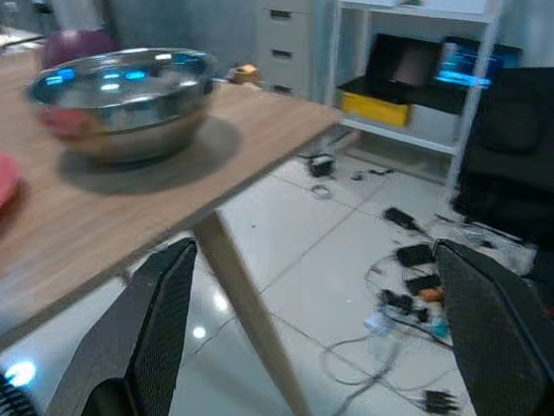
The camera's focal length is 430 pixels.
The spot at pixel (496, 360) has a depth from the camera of 0.08 m.
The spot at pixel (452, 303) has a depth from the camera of 0.10 m.
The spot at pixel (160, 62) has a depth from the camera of 0.46 m.
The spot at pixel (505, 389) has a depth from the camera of 0.08 m.
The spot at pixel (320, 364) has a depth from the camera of 0.99 m.
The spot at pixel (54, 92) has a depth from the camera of 0.40 m.
